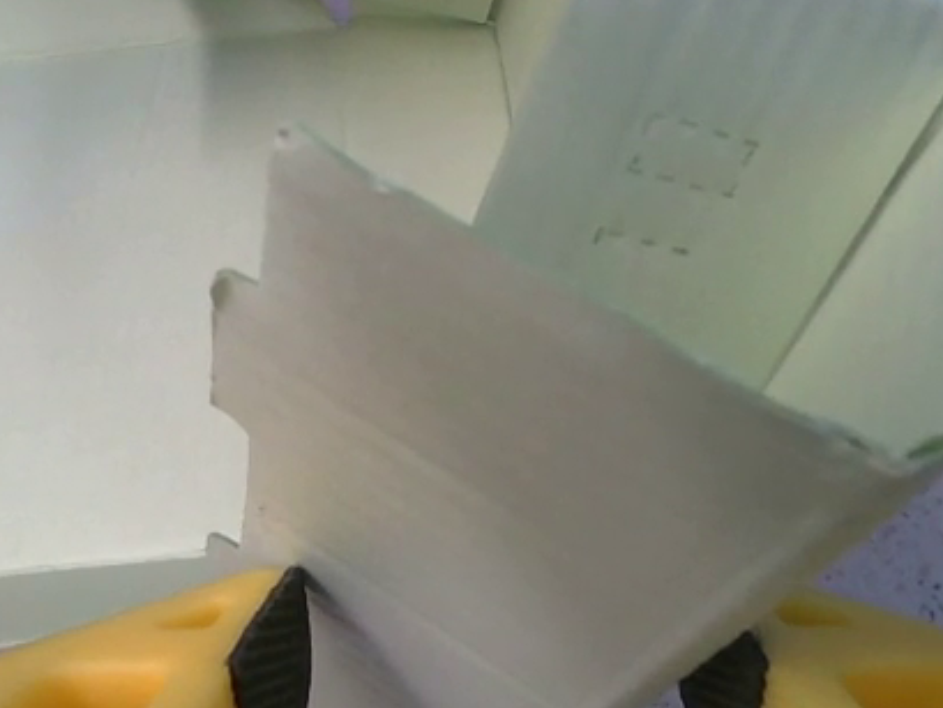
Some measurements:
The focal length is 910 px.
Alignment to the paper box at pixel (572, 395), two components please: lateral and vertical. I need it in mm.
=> 5 mm right and 39 mm up.
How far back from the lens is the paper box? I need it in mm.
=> About 60 mm.
